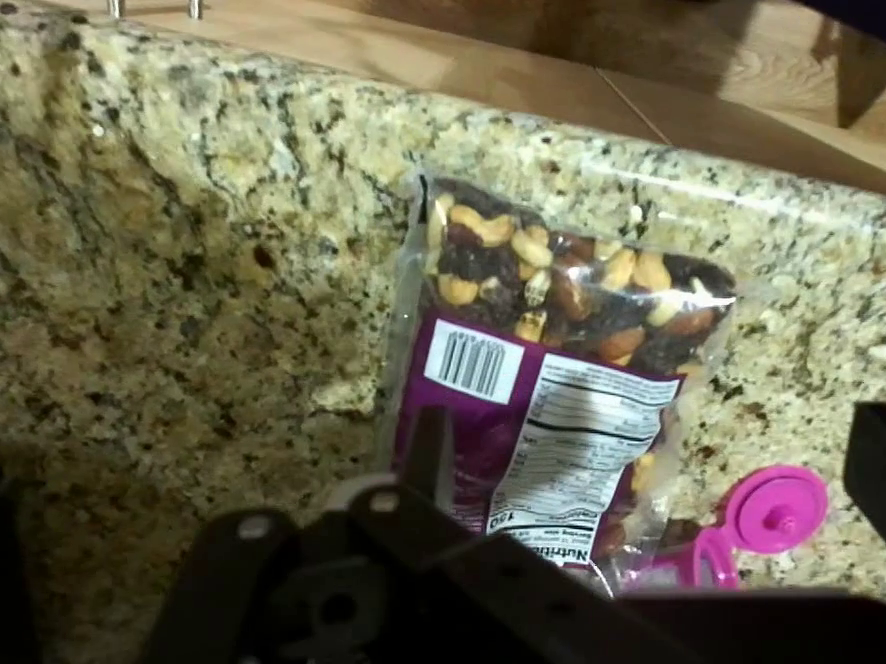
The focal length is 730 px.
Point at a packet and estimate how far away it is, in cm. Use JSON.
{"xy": [572, 401], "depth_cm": 28.8}
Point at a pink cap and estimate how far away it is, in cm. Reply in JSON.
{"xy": [776, 509], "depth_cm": 37.0}
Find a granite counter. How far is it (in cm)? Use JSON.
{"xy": [172, 300], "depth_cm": 31.9}
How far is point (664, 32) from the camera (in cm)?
109.4
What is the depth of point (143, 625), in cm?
40.5
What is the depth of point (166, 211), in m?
0.301
